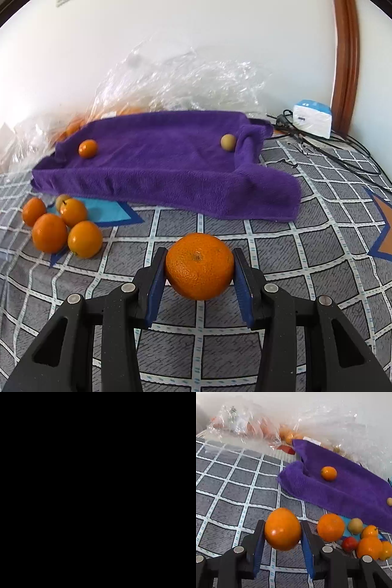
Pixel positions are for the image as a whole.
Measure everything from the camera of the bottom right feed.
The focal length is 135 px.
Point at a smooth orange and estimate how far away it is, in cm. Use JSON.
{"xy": [282, 534], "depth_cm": 9.8}
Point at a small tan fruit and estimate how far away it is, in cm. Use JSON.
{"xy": [389, 501], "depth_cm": 30.4}
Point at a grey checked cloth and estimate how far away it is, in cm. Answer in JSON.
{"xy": [201, 504], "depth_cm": 15.0}
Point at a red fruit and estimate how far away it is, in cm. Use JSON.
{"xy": [349, 544], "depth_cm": 15.7}
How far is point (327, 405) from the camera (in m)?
0.40
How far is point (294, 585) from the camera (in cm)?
11.2
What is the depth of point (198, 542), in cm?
11.4
